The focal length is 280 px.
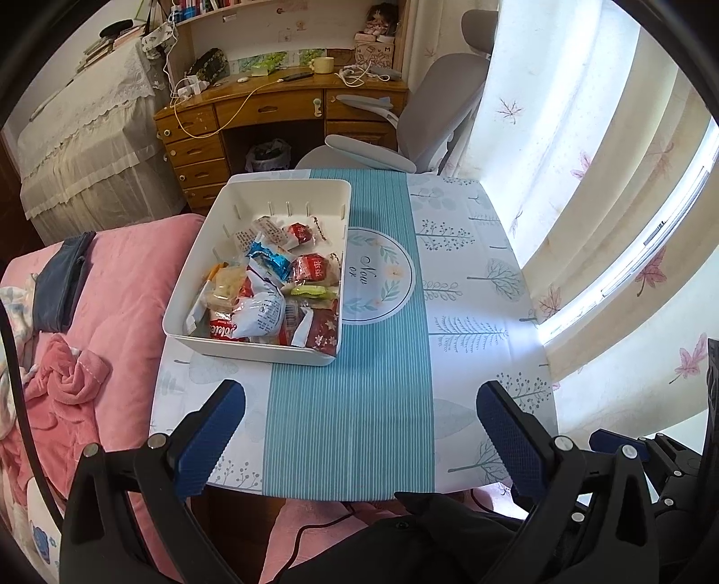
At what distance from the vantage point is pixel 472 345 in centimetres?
40.9

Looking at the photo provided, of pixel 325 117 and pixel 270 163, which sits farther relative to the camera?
pixel 270 163

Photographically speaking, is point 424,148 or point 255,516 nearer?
point 424,148

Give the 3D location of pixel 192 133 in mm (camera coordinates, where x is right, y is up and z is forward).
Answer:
(-769, 797, 930)

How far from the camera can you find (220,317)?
0.358 metres

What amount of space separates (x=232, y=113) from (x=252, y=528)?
166.3 centimetres

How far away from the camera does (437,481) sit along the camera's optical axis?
307 mm

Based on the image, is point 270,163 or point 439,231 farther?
point 270,163

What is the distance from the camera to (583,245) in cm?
30.0

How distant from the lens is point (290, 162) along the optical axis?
150.1 cm

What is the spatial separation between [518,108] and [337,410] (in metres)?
0.655

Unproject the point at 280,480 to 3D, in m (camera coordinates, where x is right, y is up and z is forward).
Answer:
(-0.101, -0.229, 0.299)

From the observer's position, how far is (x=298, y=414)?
34.6 cm

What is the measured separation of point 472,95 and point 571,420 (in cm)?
68.0

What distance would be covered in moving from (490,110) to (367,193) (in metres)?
0.345

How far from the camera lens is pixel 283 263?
40.8 centimetres

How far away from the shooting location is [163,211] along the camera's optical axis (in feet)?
3.984

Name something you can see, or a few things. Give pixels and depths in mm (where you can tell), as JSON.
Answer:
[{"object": "cloth-covered worktop", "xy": [472, 292], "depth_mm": 457}, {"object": "curtains", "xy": [584, 189]}, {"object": "tablecloth", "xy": [523, 335], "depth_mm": 421}]
